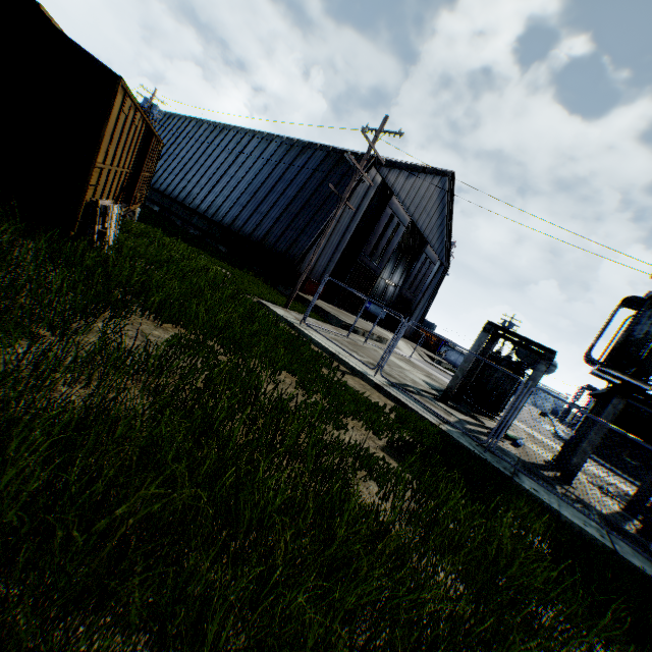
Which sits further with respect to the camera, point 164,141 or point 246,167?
point 164,141

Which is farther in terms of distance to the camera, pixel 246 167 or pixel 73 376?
pixel 246 167

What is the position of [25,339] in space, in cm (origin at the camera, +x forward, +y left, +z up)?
(350, 322, -15)

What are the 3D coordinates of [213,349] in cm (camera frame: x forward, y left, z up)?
(582, 201, -43)

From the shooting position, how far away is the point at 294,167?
2656 cm

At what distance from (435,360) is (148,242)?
3128 cm

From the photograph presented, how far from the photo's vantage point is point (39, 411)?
2.13 meters

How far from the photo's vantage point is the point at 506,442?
11.9 m

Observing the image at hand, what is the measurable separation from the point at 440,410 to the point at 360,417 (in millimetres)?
5871

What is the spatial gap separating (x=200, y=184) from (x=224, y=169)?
2.98m

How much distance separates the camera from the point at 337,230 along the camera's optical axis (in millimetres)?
24375

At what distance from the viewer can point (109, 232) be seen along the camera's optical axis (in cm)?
765

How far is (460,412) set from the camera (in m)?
13.0

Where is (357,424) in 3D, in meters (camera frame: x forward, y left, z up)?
(6.25, -0.60, -1.89)

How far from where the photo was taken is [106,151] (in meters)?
7.08

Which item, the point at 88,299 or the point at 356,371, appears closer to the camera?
the point at 88,299

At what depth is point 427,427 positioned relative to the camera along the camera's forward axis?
8.20 metres

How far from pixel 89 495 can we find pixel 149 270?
7.01 meters

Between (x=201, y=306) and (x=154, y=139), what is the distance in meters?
10.6

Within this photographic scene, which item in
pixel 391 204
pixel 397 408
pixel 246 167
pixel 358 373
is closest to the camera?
pixel 397 408

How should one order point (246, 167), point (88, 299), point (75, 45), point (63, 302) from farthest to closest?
point (246, 167)
point (75, 45)
point (88, 299)
point (63, 302)

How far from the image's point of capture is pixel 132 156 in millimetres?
10023

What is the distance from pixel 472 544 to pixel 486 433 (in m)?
8.93
